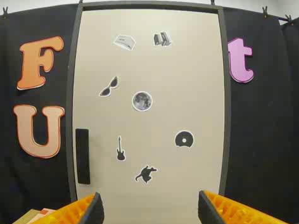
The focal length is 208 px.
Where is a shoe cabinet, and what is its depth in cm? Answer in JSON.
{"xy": [151, 126], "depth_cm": 46.5}
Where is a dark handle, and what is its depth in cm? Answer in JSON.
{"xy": [82, 156], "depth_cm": 43.9}
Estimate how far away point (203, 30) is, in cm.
47.1
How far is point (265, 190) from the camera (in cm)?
104.1
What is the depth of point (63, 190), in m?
1.04
